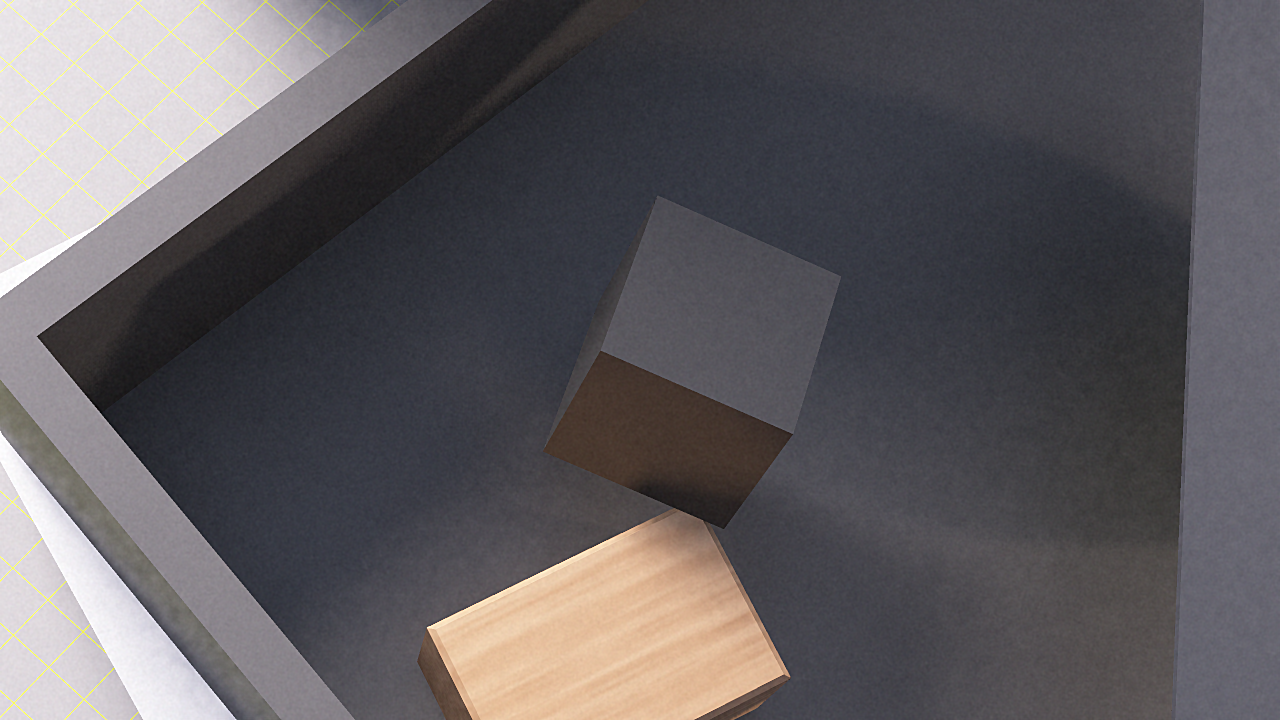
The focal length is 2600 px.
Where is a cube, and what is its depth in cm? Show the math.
Location: (694, 364)
Edge pixels: (641, 493), (751, 237)
Size in the image = √((751 - 641)² + (493 - 237)²) = 279 px
Actual size ≈ 5.4 cm
Distance = focal length · actual size / size in the image = 2600 · 5.4 / 279 = 50.3 cm
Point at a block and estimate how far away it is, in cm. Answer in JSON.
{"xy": [611, 637], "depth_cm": 49.4}
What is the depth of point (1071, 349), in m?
0.566
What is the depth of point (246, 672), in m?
0.451
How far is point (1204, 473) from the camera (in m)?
0.474
